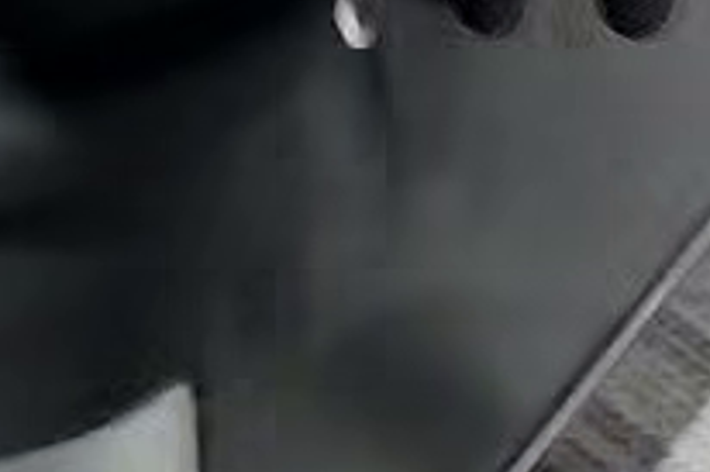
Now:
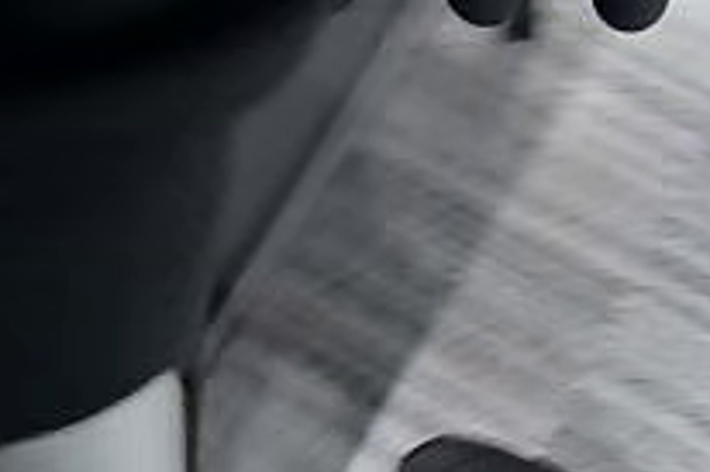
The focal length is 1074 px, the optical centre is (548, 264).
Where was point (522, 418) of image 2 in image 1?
out of view
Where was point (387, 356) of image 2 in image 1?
out of view
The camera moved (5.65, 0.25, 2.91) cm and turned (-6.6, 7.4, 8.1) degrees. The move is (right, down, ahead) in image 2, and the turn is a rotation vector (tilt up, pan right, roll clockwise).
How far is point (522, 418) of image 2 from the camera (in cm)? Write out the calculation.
In image 1: out of view, so can't triangulate
Depth by eye ≈ 54.3 cm
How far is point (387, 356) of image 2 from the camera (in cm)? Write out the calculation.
In image 1: out of view, so can't triangulate
Depth by eye ≈ 55.6 cm
